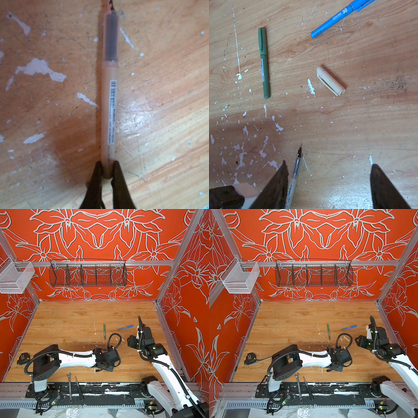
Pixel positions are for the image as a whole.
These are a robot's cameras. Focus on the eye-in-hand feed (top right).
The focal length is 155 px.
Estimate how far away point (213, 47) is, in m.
0.379
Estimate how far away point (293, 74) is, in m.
0.283
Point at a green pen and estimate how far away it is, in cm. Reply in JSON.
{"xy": [264, 63], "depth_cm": 30.0}
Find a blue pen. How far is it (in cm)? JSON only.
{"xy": [349, 8], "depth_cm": 25.1}
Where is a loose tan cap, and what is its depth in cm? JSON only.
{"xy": [330, 81], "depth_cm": 24.3}
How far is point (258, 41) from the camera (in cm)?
32.7
